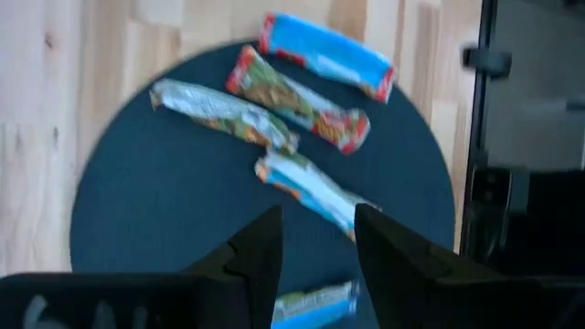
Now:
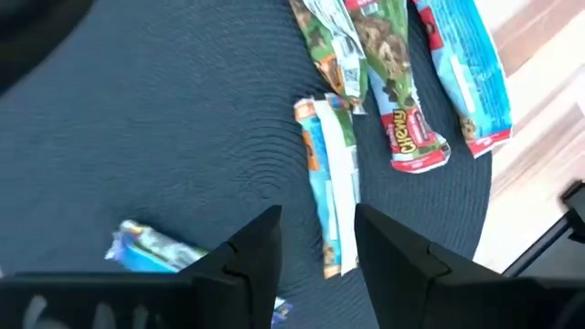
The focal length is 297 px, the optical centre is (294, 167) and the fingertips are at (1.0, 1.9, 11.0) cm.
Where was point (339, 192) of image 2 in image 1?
[325, 197]
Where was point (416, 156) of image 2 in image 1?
[350, 135]
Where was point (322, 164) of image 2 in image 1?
[301, 191]
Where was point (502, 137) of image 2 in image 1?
[391, 75]
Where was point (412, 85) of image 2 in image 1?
[309, 102]
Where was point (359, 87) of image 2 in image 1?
[281, 133]
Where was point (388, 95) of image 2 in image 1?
[301, 117]
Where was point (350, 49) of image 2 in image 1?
[256, 117]
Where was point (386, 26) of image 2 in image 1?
[264, 86]
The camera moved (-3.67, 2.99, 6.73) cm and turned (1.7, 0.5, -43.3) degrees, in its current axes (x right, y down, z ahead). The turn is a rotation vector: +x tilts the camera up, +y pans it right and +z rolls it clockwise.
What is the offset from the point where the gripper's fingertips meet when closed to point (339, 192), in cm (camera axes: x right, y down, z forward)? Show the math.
In image 1: (325, 197)
Lens distortion: small
Corrected for the turn = (325, 197) rotated by (-1.7, -0.5, 43.3) degrees = (290, 217)
Parallax in x = 290 - 339 = -49 px
Pixels from centre = 290 - 294 = -4 px
Depth = (focal length × move right - pixels from centre × move ahead) / parallax = (297 × (-3.67) - (-4) × 6.73) / (-49) = (-1089.99 - (-26.92)) / (-49) = -1063.07 / (-49) = 21.7 cm
Right of the camera = (x - centre x) × depth / focal length = (339 - 294) × 21.7 / 297 = 3.3 cm
Down from the camera = (y - centre y) × depth / focal length = (192 - 167) × 21.7 / 297 = 1.8 cm
From the fingertips = (right, down, depth) - fingertips = (3.3, 1.8, 21.7) - (1.0, 1.9, 11.0) = (2.3, -0.1, 10.7) cm
Between the fingers? no
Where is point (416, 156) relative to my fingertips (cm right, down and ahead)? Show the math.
In image 1: (350, 135)
Lens distortion: small
Corrected for the turn = (350, 135) rotated by (-1.7, -0.5, 43.3) degrees = (351, 189)
Parallax in x = 351 - 416 = -65 px
Pixels from centre = 351 - 294 = 57 px
Depth = (focal length × move right - pixels from centre × move ahead) / parallax = (297 × (-3.67) - 57 × 6.73) / (-65) = (-1089.99 - 383.61) / (-65) = -1473.6 / (-65) = 22.7 cm
Right of the camera = (x - centre x) × depth / focal length = (416 - 294) × 22.7 / 297 = 9.3 cm
Down from the camera = (y - centre y) × depth / focal length = (156 - 167) × 22.7 / 297 = -0.8 cm
From the fingertips = (right, down, depth) - fingertips = (9.3, -0.8, 22.7) - (1.0, 1.9, 11.0) = (8.3, -2.7, 11.7) cm
Between the fingers? no
